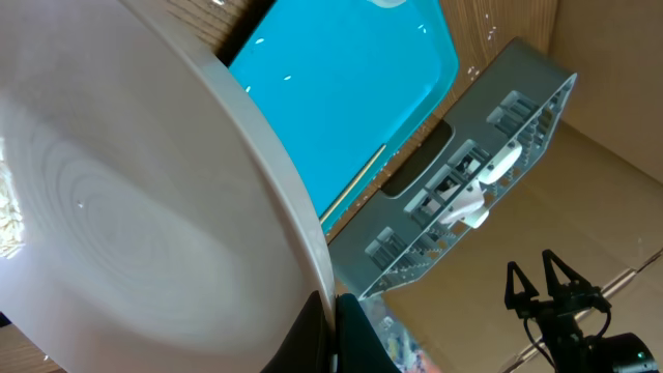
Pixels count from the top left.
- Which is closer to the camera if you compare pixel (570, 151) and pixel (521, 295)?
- pixel (521, 295)
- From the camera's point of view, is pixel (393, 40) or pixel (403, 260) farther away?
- pixel (403, 260)
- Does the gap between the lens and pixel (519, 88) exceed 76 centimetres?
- no
